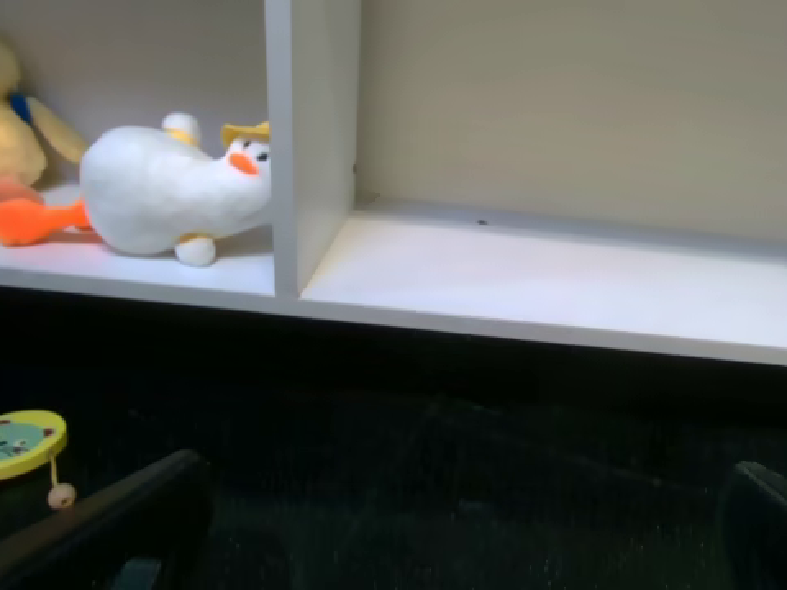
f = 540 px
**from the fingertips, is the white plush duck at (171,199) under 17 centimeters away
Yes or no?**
No.

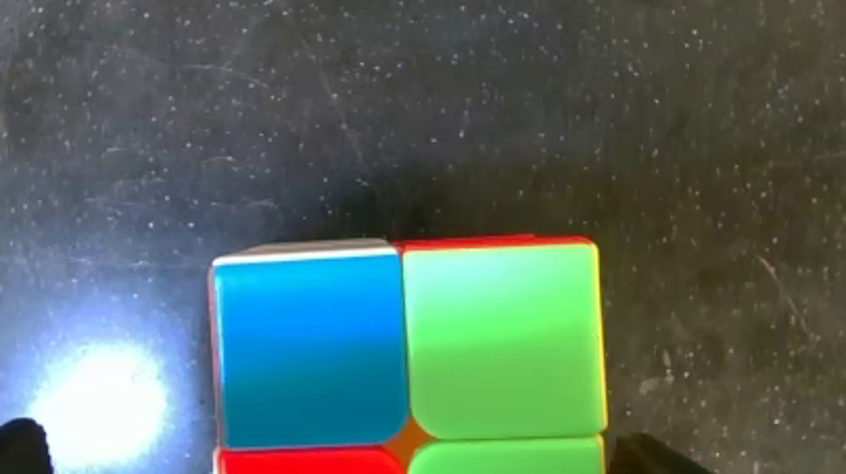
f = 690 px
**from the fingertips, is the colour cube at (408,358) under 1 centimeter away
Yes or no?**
No.

